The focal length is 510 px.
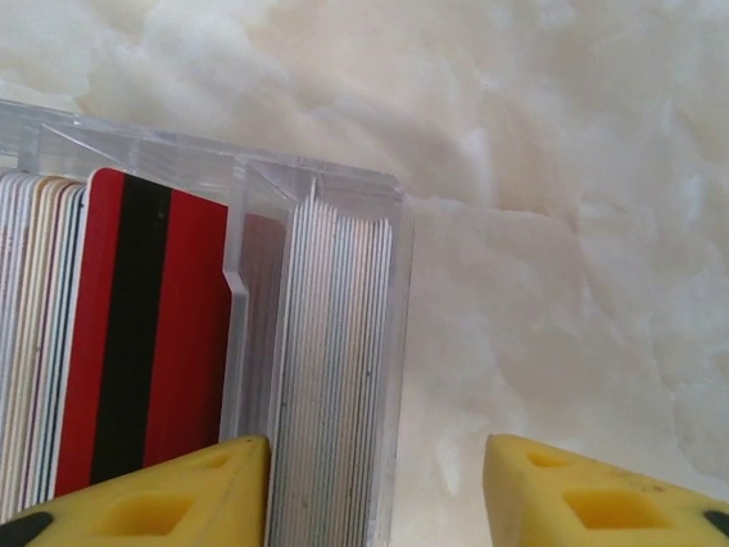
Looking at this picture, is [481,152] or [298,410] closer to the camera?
[298,410]

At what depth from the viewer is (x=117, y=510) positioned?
0.069 metres

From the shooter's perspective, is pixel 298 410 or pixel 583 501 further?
pixel 298 410

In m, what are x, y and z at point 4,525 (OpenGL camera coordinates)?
(-0.044, -0.031, -0.063)

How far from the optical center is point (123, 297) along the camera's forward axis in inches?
3.41

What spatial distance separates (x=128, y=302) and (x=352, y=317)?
0.039 m

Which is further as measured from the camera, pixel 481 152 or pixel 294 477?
pixel 481 152

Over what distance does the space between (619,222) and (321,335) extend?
0.130 metres

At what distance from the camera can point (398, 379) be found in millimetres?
154

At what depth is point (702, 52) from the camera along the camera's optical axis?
0.183m

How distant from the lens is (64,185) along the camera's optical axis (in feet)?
0.274

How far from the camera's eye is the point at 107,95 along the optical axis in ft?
0.451

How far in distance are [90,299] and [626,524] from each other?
0.292 ft

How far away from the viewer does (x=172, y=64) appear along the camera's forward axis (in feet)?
0.464

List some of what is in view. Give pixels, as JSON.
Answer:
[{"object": "clear plastic tray", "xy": [241, 173]}]

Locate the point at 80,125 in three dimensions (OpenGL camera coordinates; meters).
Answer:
(-0.070, 0.036, -0.124)

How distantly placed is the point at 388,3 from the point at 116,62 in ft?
0.269

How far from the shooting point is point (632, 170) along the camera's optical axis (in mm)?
175
